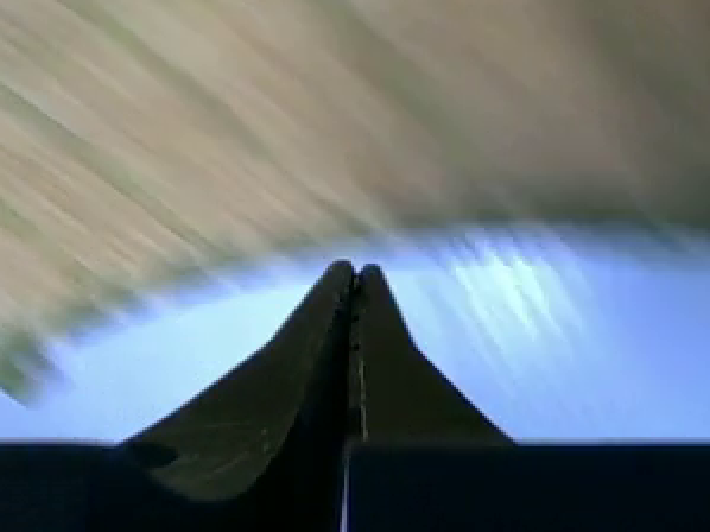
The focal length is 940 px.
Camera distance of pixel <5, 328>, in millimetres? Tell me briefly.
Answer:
The distance between the lens and pixel <5, 328> is 231 mm.
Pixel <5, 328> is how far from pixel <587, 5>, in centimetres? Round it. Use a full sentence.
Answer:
Taking depth into account, pixel <587, 5> and pixel <5, 328> are 16 cm apart.
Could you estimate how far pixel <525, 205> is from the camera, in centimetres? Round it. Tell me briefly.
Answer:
The camera is separated from pixel <525, 205> by 17 cm.
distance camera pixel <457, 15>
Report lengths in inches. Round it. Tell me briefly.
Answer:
The range from the camera to pixel <457, 15> is 6 in.
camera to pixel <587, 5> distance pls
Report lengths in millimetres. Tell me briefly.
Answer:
The depth of pixel <587, 5> is 145 mm.
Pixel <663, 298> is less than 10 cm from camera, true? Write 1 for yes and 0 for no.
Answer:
0
